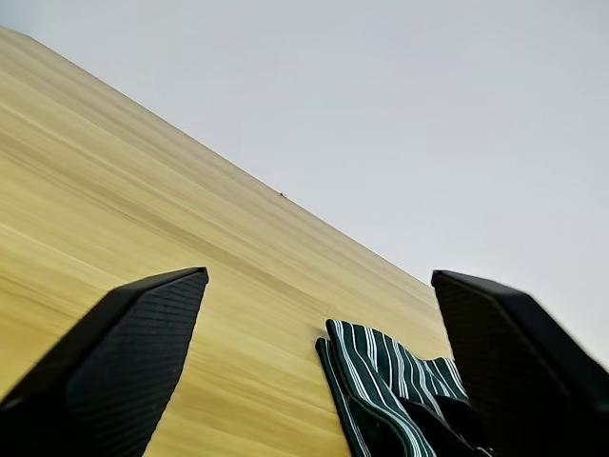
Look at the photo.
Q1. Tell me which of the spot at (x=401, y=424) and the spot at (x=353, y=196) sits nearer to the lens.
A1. The spot at (x=401, y=424).

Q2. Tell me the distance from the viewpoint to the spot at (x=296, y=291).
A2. 351 mm.

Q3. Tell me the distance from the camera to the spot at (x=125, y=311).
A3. 59 mm.

